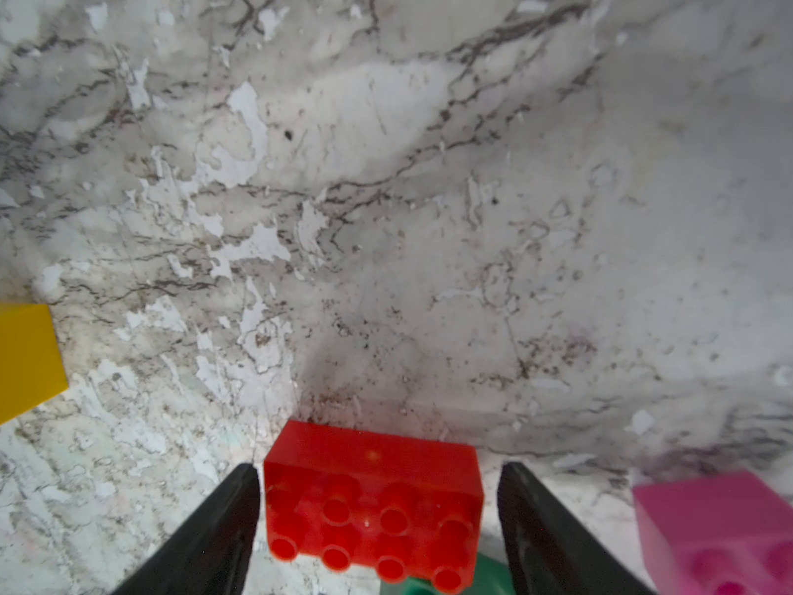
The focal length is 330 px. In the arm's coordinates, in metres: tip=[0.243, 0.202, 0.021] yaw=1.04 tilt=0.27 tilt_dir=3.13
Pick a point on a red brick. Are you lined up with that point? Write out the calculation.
Red brick: pixel (373, 509)
Where the gripper would land: (371, 485)
Offset right in the image ≈ 0.001 m
Offset up in the image ≈ -0.006 m
Image right, in the arm's axes = (cos(yaw), sin(yaw)) = (cos(1.04), sin(1.04)) = (0.506, 0.862)
Image up, in the arm's axes = (-sin(yaw), cos(yaw)) = (-0.862, 0.506)
Move = offset right · image right + offset up · image up = 0.001 · (0.506, 0.862) + (-0.006) · (-0.862, 0.506) = (0.006, -0.002) m
Target = tip + move = (0.243, 0.202) + (0.006, -0.002) = (0.249, 0.200) m
Length of the move = √(0.006² + (-0.002)²) = 0.006 m
Lined up (within 0.02 m)? 0.006 < 0.02, so yes
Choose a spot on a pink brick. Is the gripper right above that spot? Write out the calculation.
Pink brick: pixel (730, 531)
Where the gripper would land: (371, 485)
Offset right in the image ≈ 0.092 m
Offset up in the image ≈ -0.002 m
Image right, in the arm's axes = (cos(yaw), sin(yaw)) = (cos(1.04), sin(1.04)) = (0.506, 0.862)
Image up, in the arm's axes = (-sin(yaw), cos(yaw)) = (-0.862, 0.506)
Move = offset right · image right + offset up · image up = 0.092 · (0.506, 0.862) + (-0.002) · (-0.862, 0.506) = (0.048, 0.078) m
Target = tip + move = (0.243, 0.202) + (0.048, 0.078) = (0.291, 0.280) m
Length of the move = √(0.048² + 0.078²) = 0.092 m
Lined up (within 0.02 m)? 0.092 ≥ 0.02, so no
